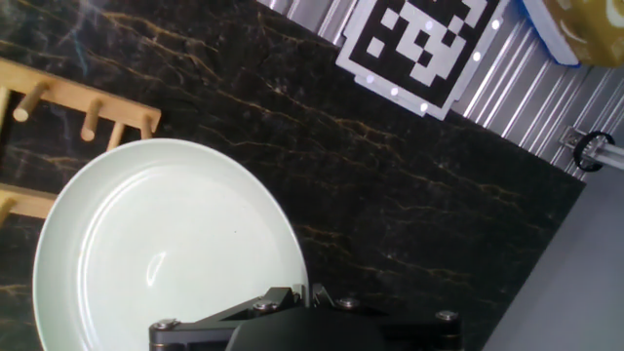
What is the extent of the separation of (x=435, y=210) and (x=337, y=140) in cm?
19.8

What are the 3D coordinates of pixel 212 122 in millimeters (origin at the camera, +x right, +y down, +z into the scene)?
(-109, -52, 465)

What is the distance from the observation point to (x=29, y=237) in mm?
440

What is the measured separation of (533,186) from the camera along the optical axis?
68.6 centimetres

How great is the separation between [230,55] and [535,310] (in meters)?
0.79

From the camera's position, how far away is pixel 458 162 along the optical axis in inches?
24.08

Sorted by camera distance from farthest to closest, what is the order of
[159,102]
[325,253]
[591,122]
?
[591,122], [325,253], [159,102]

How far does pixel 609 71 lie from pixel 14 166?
76.8cm

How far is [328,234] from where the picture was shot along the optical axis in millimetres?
575

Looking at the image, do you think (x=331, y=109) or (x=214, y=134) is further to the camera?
(x=331, y=109)

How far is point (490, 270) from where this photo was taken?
0.72 m

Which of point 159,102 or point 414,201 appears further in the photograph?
point 414,201

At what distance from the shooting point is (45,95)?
38.9 cm

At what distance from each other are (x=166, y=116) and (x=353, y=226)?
277mm

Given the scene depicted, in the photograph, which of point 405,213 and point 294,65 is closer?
point 294,65

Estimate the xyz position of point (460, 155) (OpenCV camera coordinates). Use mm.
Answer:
(201, -22, 608)

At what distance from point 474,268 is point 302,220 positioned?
0.32 metres

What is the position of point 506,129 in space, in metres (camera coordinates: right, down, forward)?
(0.269, -0.059, 0.621)

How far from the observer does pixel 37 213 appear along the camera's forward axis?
41.8cm

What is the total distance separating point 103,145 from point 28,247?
129 millimetres

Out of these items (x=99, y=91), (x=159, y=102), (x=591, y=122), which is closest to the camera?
(x=99, y=91)

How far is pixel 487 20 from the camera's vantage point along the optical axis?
53.9 cm

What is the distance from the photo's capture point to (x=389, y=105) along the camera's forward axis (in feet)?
1.76
